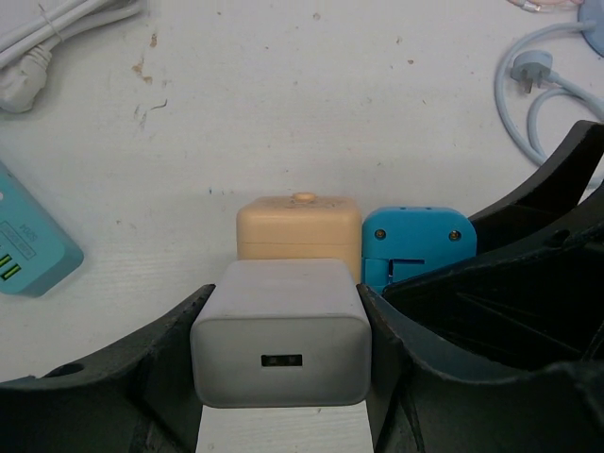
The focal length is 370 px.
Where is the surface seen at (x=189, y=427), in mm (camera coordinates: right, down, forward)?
(-34, 57, 105)

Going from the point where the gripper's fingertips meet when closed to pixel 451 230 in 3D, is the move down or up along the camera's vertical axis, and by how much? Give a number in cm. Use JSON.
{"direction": "up", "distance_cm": 2.4}

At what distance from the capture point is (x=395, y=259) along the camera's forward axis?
18.6 cm

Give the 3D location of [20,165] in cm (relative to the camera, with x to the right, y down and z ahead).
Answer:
(-23.2, -5.1, 29.3)

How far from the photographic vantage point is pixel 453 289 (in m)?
0.159

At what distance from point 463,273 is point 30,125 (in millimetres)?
346

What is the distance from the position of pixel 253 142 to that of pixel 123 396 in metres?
0.288

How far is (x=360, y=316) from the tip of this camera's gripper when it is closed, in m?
0.048

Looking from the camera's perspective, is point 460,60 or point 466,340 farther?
point 460,60

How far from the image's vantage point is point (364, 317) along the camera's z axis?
0.107 m

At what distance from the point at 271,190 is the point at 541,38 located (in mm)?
374

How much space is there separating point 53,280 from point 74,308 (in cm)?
2.5

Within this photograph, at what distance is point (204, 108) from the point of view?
0.332 metres

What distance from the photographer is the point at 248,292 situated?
12.0cm

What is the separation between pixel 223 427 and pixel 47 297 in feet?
0.544

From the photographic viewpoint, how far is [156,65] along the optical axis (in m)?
0.332

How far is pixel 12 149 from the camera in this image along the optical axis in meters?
0.294

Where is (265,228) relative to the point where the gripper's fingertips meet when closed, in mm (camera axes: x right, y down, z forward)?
(-10, -25, 12)

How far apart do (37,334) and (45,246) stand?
6.9 cm

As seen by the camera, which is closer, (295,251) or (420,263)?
(295,251)

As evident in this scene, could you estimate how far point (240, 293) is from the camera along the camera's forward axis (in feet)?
0.394

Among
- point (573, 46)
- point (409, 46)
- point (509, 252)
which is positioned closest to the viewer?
point (509, 252)

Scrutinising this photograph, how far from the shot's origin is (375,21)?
38.7 cm

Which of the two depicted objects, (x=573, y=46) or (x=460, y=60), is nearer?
(x=460, y=60)

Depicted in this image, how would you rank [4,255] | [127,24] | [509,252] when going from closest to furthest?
[509,252], [4,255], [127,24]

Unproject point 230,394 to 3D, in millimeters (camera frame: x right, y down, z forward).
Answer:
(-22, 47, 104)

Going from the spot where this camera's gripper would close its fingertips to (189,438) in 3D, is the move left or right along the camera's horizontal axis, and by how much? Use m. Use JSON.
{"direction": "left", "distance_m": 0.026}
